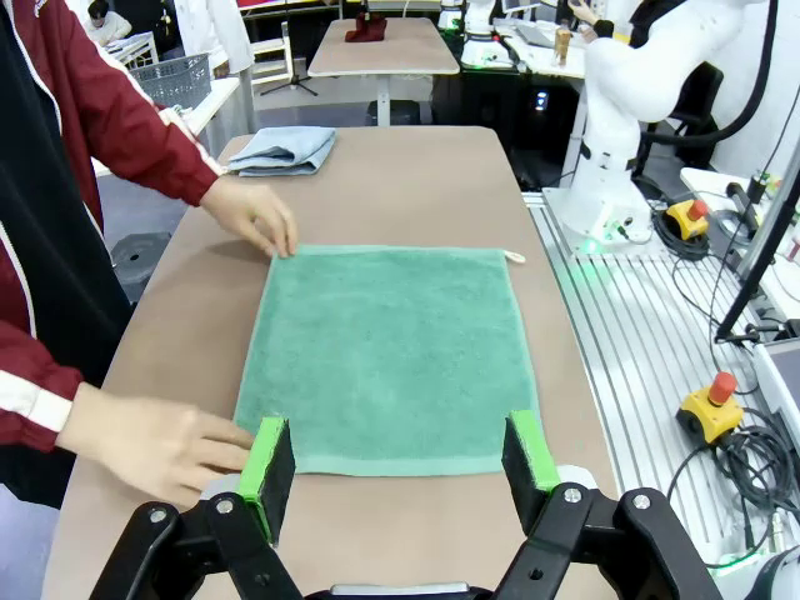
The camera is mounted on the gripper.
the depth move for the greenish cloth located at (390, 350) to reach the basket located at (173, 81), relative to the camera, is farther
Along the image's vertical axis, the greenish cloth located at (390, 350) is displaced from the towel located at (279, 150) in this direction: down.
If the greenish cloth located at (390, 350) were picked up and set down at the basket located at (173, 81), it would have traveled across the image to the left.
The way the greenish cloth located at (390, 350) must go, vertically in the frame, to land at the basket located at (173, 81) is up.
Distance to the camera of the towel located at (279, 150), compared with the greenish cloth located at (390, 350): farther.
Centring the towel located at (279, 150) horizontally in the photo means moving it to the right.
